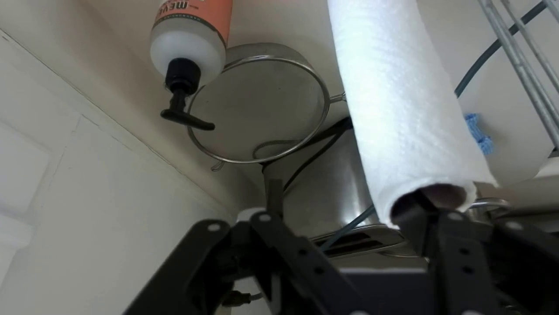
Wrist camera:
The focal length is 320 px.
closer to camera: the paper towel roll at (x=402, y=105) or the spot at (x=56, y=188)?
The nearer to the camera, of the paper towel roll at (x=402, y=105) and the spot at (x=56, y=188), is the paper towel roll at (x=402, y=105).
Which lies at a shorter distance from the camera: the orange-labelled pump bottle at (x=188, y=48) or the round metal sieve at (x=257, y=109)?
Of the round metal sieve at (x=257, y=109) and the orange-labelled pump bottle at (x=188, y=48), the one nearer the lens is the orange-labelled pump bottle.
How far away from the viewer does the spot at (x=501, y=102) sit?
Relative to the camera, the spot at (x=501, y=102) sits at a depth of 19.6 in.
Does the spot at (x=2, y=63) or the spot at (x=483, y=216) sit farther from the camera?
Of the spot at (x=2, y=63) and the spot at (x=483, y=216), the more remote from the camera is the spot at (x=483, y=216).
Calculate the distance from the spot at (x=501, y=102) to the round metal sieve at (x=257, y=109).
The direct distance between the spot at (x=501, y=102) and the round metal sieve at (x=257, y=109) works out to 14.9 in.
